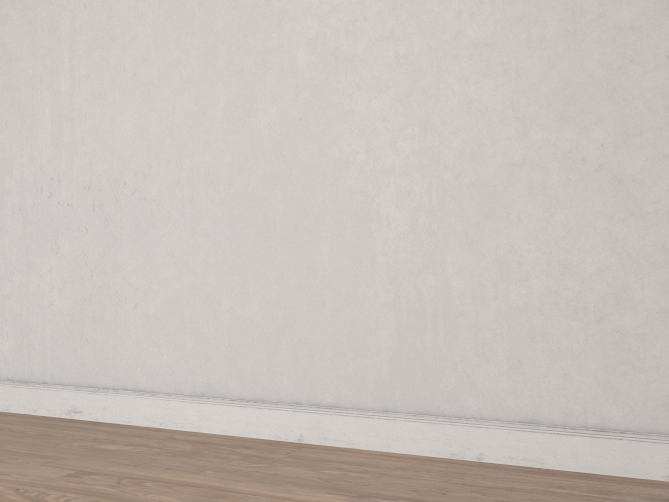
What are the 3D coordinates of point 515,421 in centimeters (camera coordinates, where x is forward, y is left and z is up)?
(290, -59, -56)

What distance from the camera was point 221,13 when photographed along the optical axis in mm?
3465

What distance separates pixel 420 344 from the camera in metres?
3.06

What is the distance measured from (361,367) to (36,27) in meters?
2.13

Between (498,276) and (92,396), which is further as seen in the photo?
(92,396)

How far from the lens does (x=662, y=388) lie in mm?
2669

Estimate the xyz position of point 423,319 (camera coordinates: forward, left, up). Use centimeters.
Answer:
(305, -31, -24)

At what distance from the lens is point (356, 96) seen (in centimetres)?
318

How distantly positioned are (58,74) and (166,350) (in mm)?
1309

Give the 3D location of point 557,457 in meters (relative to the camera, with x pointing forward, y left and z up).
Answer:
(2.80, -0.71, -0.66)

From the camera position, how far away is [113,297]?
3738mm

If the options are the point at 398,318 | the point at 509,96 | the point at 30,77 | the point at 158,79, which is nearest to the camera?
the point at 509,96

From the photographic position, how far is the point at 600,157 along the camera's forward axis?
2.76 metres

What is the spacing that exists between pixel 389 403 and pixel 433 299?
16.0 inches

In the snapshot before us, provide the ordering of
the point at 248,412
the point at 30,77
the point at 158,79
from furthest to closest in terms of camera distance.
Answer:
the point at 30,77
the point at 158,79
the point at 248,412

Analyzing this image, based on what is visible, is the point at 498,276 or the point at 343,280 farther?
the point at 343,280

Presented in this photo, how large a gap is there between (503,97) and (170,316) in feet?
5.22

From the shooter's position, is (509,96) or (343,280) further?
(343,280)

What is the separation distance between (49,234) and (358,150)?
1.55 metres

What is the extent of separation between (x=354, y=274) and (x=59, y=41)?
1753mm

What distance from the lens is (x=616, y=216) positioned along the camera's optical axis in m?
2.73

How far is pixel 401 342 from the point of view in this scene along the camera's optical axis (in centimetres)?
309

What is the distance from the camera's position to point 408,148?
308cm
